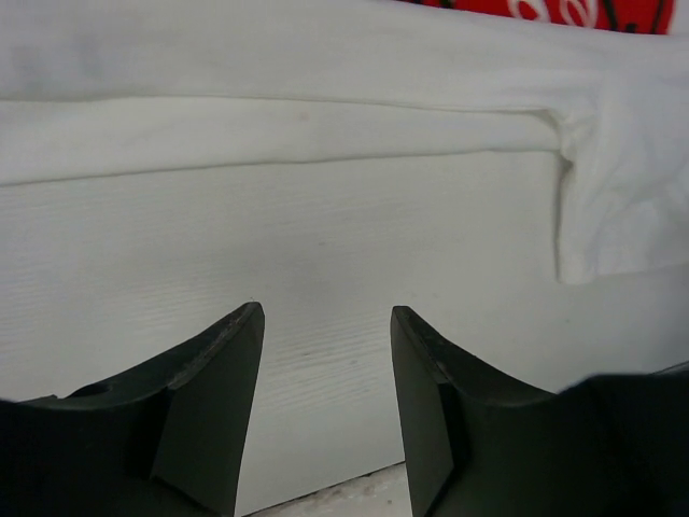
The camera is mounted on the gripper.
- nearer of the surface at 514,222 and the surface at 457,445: The surface at 457,445
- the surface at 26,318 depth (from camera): 19.9 cm
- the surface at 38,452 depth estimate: 4.6 cm
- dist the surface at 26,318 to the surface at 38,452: 19.2 cm
